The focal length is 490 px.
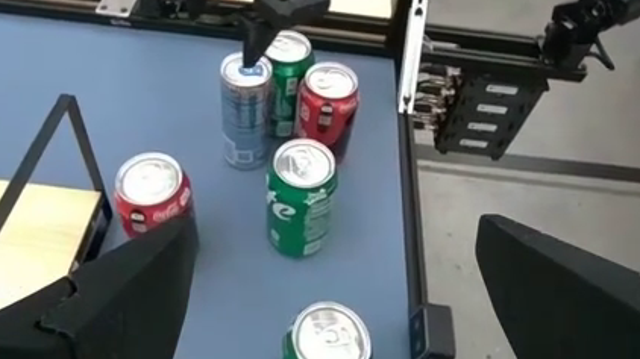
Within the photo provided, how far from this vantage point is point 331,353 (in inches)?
13.50

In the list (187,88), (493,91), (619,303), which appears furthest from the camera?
(493,91)

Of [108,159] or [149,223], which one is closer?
[149,223]

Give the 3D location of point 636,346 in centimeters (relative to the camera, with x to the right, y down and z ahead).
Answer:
(4.1, 2.2, 6.7)

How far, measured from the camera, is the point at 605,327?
0.237 feet

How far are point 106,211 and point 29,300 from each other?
1.556 ft

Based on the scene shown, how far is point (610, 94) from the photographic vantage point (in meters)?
1.979

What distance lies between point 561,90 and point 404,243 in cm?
170.8

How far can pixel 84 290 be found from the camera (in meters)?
0.069

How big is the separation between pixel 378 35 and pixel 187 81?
29.5 centimetres

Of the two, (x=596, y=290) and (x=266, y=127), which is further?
(x=266, y=127)

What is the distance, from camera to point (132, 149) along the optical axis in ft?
1.901

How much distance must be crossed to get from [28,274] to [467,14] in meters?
2.244

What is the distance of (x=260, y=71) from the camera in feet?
1.622

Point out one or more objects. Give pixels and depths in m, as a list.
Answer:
- green can [290, 68]: 0.520 m
- red can [153, 196]: 0.398 m

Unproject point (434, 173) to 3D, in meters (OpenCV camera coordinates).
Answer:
(0.369, -0.022, 1.624)

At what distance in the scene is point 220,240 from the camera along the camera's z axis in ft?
1.716

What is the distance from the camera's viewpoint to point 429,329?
1.437ft
